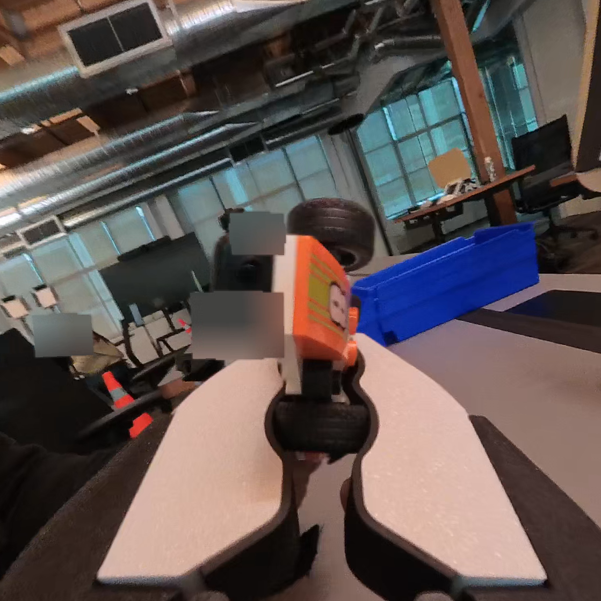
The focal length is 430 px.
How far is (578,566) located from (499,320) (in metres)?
0.626

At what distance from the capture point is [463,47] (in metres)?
4.488

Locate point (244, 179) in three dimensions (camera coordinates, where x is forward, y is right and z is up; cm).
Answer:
(493.4, -58.0, 122.9)

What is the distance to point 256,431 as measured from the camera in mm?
87

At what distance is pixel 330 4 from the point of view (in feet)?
13.013

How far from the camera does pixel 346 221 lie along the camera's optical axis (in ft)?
0.310

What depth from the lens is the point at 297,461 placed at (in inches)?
17.57

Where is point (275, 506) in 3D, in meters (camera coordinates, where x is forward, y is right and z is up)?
(0.069, -0.004, -0.035)

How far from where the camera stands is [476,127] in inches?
177.78

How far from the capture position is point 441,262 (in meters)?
0.707

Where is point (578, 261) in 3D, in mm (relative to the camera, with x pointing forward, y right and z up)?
(3364, 2176, 277)

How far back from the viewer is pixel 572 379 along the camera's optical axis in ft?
1.267

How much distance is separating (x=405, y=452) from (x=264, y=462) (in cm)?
2.8

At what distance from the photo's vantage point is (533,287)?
0.730 metres
